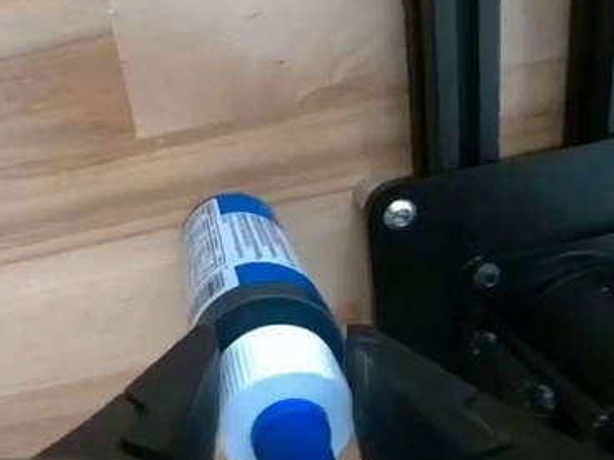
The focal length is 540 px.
| pixel of the blue-labelled food coloring bottle | (252, 312) |
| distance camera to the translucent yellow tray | not in the image |
